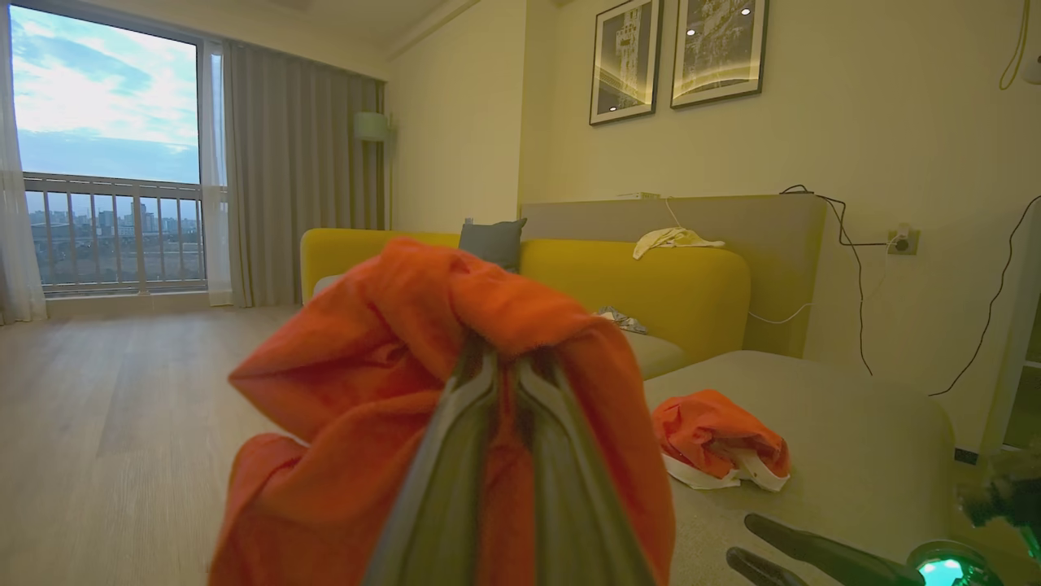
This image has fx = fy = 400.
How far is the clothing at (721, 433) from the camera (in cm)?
50.1
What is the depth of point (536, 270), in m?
1.944
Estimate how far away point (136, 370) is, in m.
1.749
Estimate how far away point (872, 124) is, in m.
1.439
